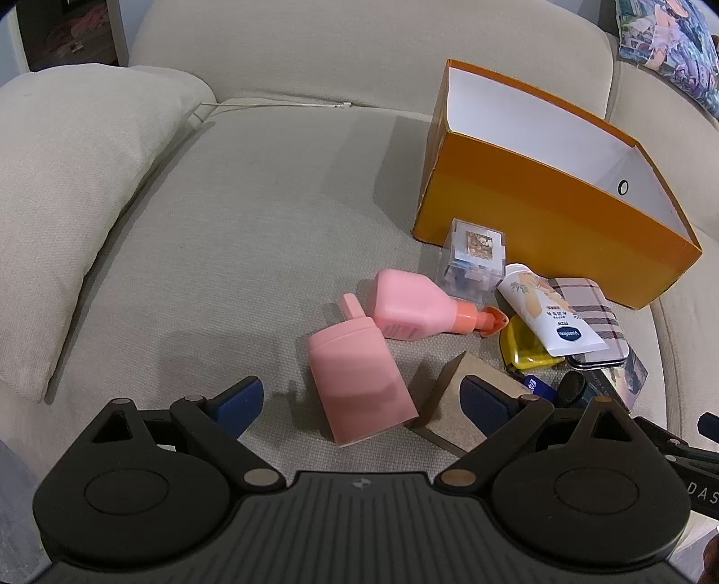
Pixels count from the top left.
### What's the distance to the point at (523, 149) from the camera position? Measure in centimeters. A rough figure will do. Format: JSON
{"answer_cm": 37}

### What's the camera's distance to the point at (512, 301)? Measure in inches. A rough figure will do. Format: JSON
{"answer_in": 9}

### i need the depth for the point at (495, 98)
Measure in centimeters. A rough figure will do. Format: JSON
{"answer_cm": 33}

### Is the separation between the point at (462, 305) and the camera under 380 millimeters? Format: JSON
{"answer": true}

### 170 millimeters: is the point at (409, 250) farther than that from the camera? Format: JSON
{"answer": true}

